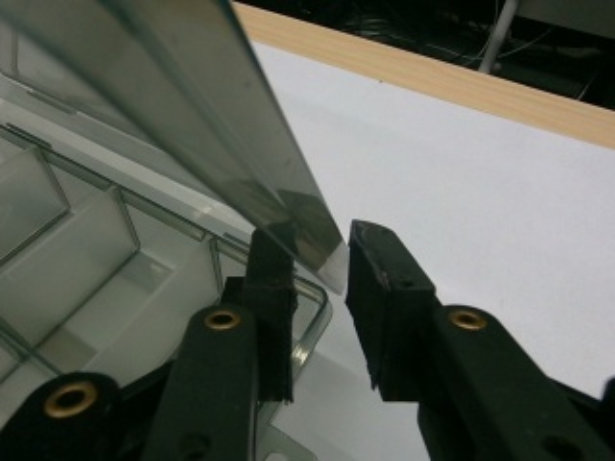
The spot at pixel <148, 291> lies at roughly 180 mm from the camera.
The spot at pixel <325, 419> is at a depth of 152 mm.
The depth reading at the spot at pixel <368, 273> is 85 mm.
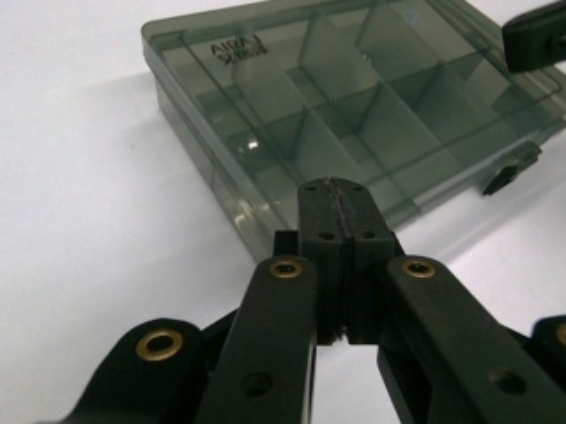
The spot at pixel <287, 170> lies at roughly 206 mm from the camera.
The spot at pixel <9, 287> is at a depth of 155 mm.
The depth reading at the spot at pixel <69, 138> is 193 mm.
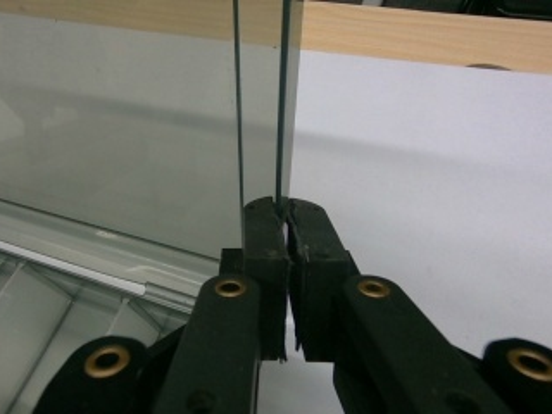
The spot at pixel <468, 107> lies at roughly 225 mm from the camera.
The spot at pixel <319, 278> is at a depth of 77 mm.
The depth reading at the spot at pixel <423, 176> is 202 mm.
